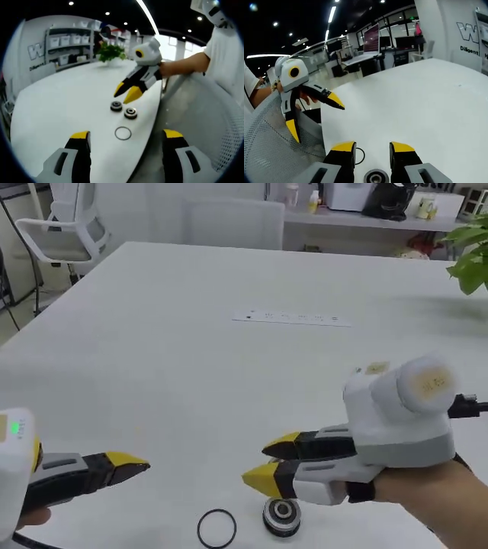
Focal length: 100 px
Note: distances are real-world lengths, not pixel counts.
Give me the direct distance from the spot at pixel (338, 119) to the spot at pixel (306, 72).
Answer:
177 millimetres
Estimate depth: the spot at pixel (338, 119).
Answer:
293 millimetres
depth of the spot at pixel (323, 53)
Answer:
4651 millimetres
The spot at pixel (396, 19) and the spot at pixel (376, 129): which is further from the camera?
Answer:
The spot at pixel (396, 19)
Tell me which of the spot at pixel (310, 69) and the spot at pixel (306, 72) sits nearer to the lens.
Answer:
The spot at pixel (306, 72)
